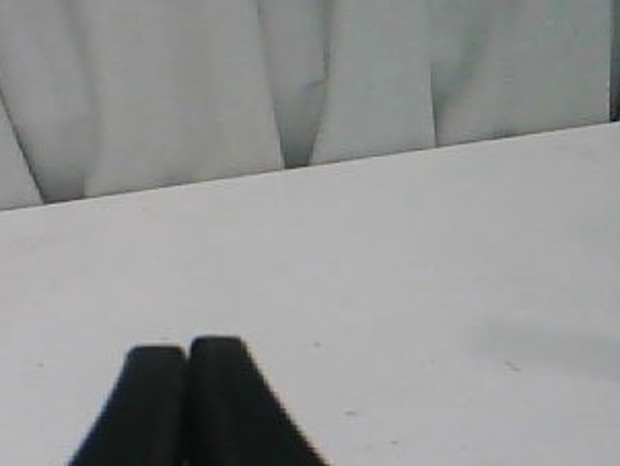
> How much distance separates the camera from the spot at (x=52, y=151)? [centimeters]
64.5
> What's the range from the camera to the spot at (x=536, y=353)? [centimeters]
47.5
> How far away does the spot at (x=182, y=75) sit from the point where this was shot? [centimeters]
62.6
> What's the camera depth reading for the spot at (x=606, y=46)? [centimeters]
66.0
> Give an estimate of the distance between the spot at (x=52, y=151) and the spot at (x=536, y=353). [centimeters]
33.5
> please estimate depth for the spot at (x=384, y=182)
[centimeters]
64.3
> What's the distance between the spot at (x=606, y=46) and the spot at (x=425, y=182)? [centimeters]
14.7
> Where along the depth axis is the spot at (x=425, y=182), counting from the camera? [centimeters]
63.9
